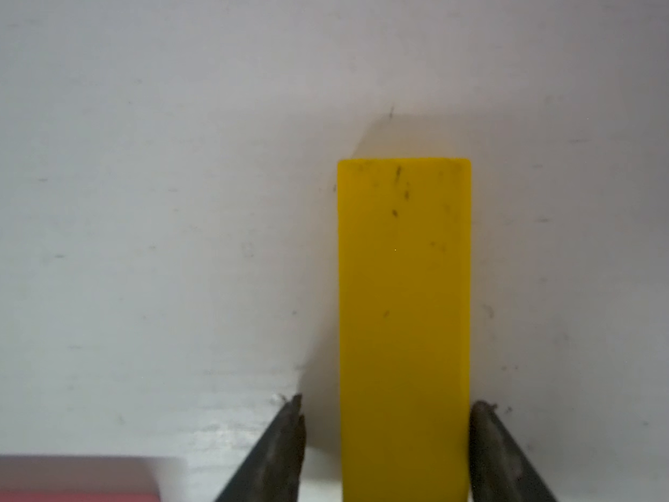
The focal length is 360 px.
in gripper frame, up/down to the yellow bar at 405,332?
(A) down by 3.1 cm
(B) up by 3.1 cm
B
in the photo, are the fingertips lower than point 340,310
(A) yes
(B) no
A
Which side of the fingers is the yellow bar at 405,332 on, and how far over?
right by 0.2 cm
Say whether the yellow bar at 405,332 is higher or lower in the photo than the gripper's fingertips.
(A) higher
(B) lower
A
